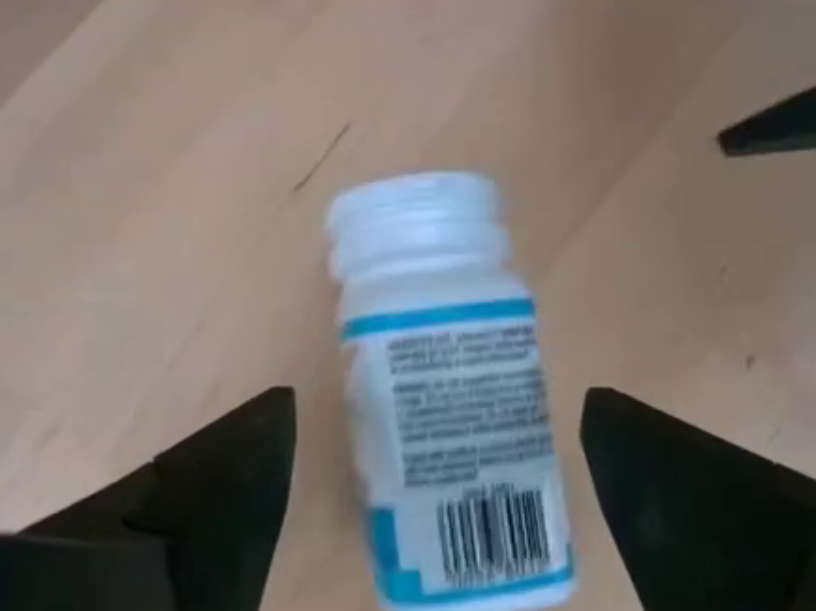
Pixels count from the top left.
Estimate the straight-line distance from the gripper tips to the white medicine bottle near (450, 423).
around 0.3 cm
